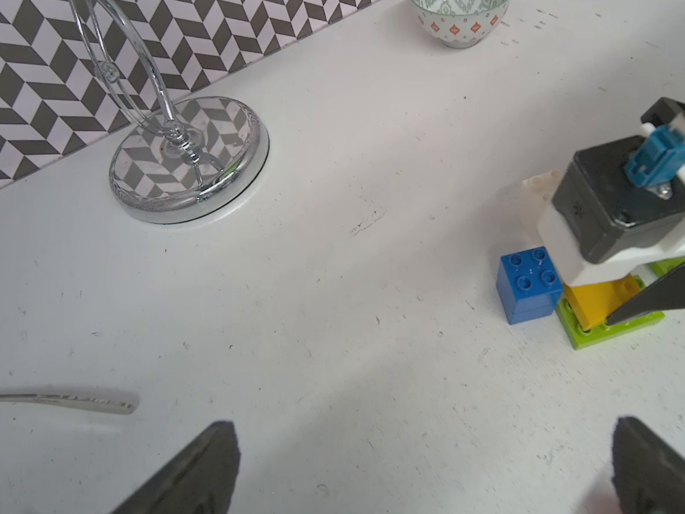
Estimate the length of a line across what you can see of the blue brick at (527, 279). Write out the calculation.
Physical span ~ 4.2 cm
Edges: (520, 252), (537, 317)
Span in the image = sqrt((537 - 520)**2 + (317 - 252)**2) = 67 px
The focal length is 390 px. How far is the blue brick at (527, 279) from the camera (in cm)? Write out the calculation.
Depth = focal length * physical span / span in the image = 390 * 4.2 / 67 = 24.4 cm
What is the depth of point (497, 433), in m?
0.230
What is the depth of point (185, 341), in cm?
27.7
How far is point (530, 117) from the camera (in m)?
0.375
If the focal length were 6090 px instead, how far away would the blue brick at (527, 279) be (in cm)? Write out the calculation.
Depth = focal length * physical span / span in the image = 6090 * 4.2 / 67 = 381.8 cm
